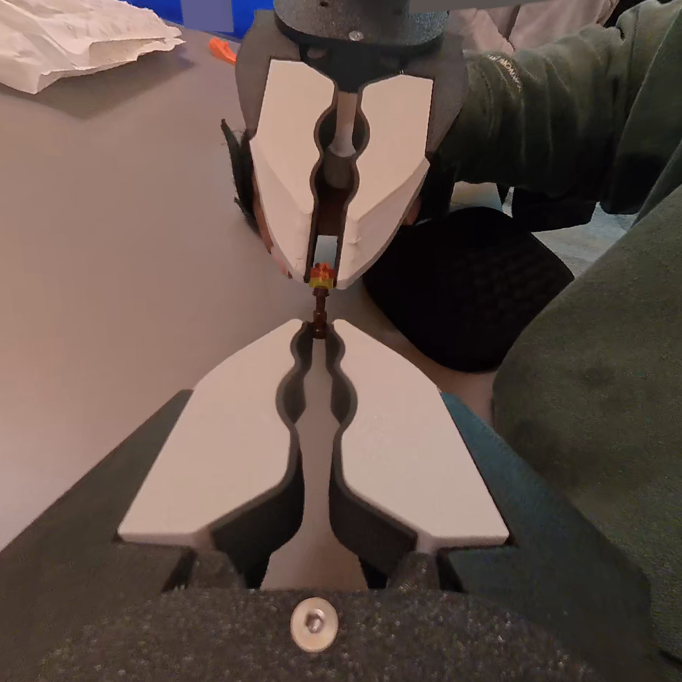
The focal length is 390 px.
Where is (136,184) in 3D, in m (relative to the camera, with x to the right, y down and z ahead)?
(-0.155, -0.117, 0.293)

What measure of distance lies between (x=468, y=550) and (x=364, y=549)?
0.018 m

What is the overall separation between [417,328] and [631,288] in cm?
11.4

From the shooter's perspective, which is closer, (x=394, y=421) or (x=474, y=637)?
(x=474, y=637)

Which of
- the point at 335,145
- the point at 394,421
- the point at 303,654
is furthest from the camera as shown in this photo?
the point at 335,145

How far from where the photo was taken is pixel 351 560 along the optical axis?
0.599 ft

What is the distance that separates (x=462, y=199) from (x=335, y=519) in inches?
15.32

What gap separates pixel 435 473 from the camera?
0.075 m

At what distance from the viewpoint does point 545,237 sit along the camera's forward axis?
1421 mm

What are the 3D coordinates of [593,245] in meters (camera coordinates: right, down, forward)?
(0.942, -0.349, 1.538)

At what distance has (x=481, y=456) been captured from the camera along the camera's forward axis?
0.079 meters

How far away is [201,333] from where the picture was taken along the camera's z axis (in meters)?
0.233

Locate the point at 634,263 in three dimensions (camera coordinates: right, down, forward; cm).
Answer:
(14.1, -3.7, 19.9)

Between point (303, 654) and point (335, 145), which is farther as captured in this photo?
point (335, 145)

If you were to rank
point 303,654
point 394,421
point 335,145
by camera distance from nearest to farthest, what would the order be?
point 303,654, point 394,421, point 335,145

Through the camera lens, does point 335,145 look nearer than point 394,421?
No

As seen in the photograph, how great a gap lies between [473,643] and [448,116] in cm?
16.1

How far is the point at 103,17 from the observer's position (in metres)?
0.364

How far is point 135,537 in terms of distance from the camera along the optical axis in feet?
0.196

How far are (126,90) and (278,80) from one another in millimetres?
302

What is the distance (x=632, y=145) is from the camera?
0.289 m

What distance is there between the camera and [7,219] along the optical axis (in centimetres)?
24.3

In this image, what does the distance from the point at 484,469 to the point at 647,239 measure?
0.614ft
